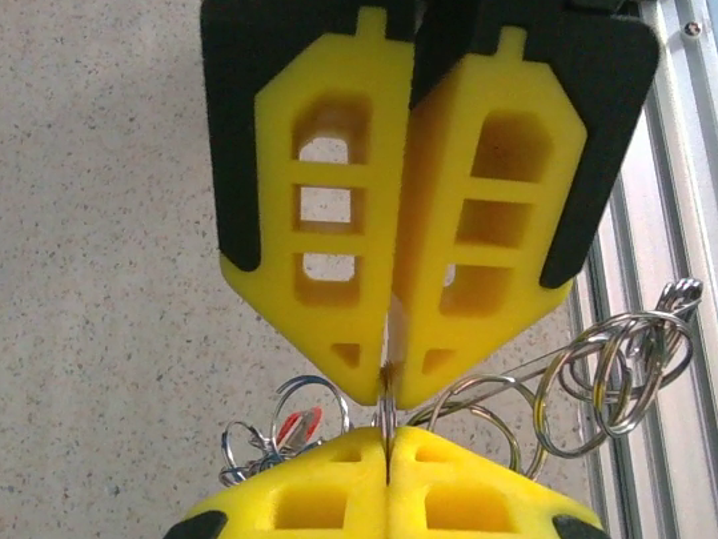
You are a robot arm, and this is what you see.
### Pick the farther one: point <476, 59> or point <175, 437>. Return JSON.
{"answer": "point <175, 437>"}

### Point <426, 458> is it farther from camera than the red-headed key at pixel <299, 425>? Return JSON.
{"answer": false}

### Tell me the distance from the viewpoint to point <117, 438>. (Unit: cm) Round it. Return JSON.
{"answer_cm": 33}

